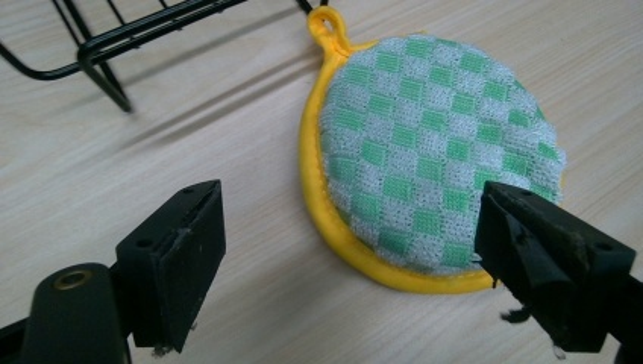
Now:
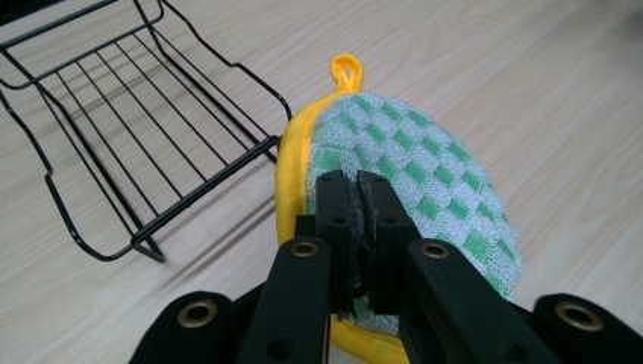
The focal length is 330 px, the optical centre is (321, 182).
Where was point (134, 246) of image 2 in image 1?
[83, 66]
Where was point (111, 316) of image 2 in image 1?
[42, 170]
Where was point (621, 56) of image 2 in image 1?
out of view
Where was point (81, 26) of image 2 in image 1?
out of view
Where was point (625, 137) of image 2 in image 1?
out of view
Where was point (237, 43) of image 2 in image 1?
out of view
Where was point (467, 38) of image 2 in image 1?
out of view
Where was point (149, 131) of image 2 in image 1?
out of view
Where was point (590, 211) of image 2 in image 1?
out of view
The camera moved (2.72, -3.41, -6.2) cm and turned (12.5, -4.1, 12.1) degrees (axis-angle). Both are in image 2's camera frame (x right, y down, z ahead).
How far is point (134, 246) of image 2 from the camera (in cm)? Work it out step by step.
Same point in image 1: (83, 66)
Lens distortion: small
With the camera's turn undone = (83, 66) rotated by (-12.5, 4.1, -12.1) degrees = (114, 190)
Shift in y = 190 - 246 = -56 px
Pixels from centre = 190 - 182 = 8 px
Depth = (focal length · move down - pixels from centre · move ahead) / shift = (330 · (-3.41) - 8 · (-6.2)) / (-56) = (-1125.3 - (-49.6)) / (-56) = -1075.7 / (-56) = 19.2 cm
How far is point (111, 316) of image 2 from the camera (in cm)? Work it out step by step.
Same point in image 1: (42, 170)
Lens distortion: small
With the camera's turn undone = (42, 170) rotated by (-12.5, 4.1, -12.1) degrees = (83, 297)
Shift in x = 83 - 111 = -28 px
Pixels from centre = 83 - 321 = -238 px
Depth = (focal length · move right - pixels from centre · move ahead) / shift = (330 · 2.72 - (-238) · (-6.2)) / (-28) = (897.6 - 1475.6) / (-28) = -578 / (-28) = 20.6 cm
